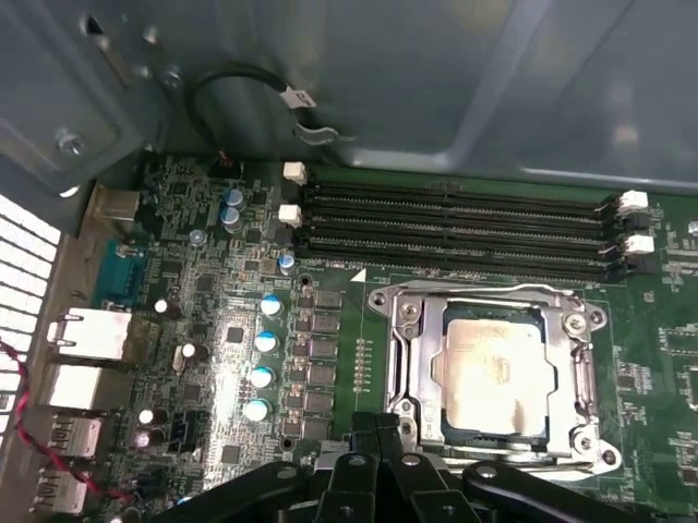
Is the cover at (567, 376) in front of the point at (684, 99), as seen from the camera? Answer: nope
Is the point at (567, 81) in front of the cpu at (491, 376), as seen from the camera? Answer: yep
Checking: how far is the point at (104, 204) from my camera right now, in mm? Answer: around 169 mm
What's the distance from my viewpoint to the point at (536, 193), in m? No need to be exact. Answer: around 0.20 m
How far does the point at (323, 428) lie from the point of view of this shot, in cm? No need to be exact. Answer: around 17 cm
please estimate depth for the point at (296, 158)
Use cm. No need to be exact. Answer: around 20 cm
